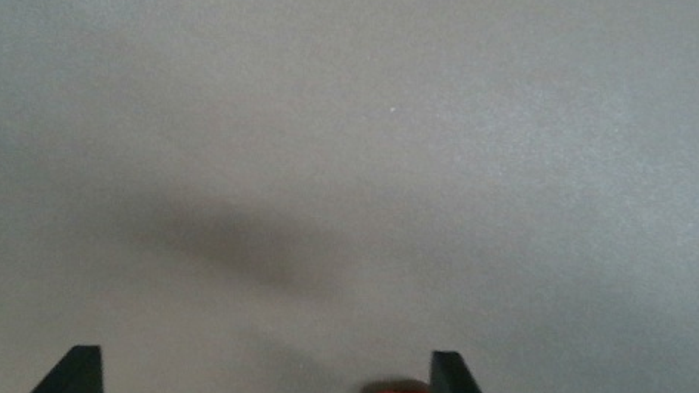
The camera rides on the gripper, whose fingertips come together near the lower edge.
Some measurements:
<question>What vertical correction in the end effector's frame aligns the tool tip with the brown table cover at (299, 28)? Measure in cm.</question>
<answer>up 10.8 cm</answer>
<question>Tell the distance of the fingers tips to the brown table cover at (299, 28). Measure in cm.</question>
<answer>~11.9 cm</answer>
